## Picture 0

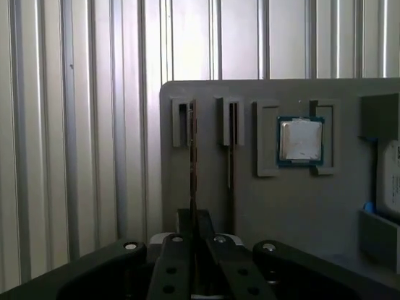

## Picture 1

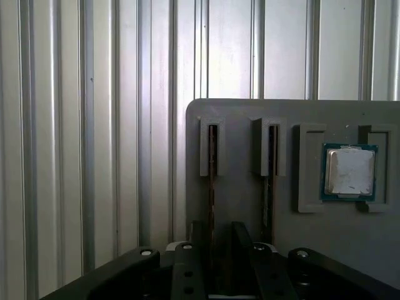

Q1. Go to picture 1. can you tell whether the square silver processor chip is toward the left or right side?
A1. Right.

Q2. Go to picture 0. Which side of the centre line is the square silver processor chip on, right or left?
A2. Right.

